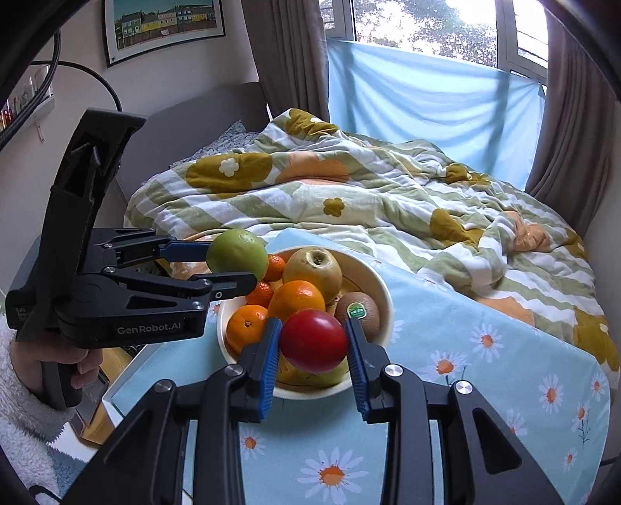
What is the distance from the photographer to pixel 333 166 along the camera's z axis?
2.627 feet

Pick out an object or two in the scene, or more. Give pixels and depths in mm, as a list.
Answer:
- small red fruit (313,340): 105 mm

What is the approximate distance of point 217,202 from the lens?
762 millimetres

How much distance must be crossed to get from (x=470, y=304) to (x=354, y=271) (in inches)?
6.91

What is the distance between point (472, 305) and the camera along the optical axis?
10.77 inches

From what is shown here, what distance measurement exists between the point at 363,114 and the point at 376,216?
998 millimetres

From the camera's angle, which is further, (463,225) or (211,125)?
(211,125)

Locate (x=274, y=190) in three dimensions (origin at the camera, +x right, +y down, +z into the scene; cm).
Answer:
(-12.0, -25.0, 76.2)

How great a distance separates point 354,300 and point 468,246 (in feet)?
1.455

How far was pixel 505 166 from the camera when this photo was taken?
944 millimetres

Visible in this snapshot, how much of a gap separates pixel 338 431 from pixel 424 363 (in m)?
0.121

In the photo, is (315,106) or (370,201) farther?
(315,106)

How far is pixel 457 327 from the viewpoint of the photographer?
0.839ft

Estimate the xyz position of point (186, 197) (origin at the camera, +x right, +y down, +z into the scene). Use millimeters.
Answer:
(-457, -253, 770)

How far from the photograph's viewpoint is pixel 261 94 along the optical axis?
125.9 centimetres

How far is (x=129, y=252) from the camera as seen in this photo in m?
0.143

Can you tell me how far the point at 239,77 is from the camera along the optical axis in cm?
112.3
